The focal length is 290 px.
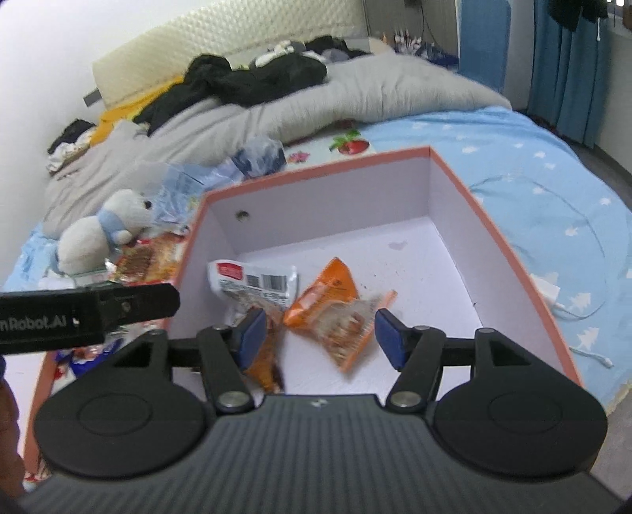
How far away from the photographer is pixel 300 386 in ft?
0.93

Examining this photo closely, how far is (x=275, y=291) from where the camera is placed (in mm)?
364

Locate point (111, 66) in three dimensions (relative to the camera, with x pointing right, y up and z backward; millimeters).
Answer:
(-1394, 1189, -1297)

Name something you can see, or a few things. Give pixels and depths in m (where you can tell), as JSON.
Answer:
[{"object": "white-topped packet", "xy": [253, 282], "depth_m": 0.353}, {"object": "white cable", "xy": [558, 306]}, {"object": "orange packet", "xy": [328, 301], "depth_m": 0.304}]

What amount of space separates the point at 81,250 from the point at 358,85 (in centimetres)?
73.4

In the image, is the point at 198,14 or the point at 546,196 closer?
the point at 546,196

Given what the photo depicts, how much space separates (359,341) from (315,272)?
0.14m

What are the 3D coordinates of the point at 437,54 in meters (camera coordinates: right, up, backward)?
(0.719, 1.182, -1.441)

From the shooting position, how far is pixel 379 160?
0.36 m

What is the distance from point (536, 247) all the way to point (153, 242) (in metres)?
0.64

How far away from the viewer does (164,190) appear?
53.0cm

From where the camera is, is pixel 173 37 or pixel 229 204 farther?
pixel 173 37

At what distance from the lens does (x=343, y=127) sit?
0.68m

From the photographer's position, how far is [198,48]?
1.42 metres

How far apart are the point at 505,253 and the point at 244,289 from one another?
0.27 m

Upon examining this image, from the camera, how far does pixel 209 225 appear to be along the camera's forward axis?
0.37 metres

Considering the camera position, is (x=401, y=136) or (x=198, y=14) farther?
(x=198, y=14)

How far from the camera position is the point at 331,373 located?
287 millimetres
